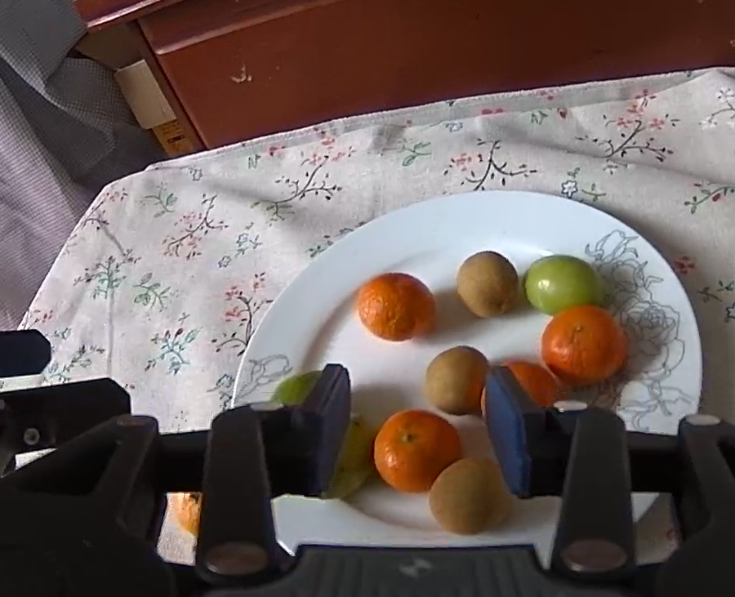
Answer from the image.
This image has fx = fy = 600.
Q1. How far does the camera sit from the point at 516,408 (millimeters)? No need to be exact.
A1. 107 millimeters

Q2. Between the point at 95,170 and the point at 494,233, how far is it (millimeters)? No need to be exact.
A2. 485 millimeters

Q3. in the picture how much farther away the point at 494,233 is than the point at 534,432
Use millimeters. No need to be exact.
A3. 198 millimeters

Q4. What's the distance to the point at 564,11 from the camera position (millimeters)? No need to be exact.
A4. 308 millimeters

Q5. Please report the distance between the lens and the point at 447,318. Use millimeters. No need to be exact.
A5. 280 millimeters

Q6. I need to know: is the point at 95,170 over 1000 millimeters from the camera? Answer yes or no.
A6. no

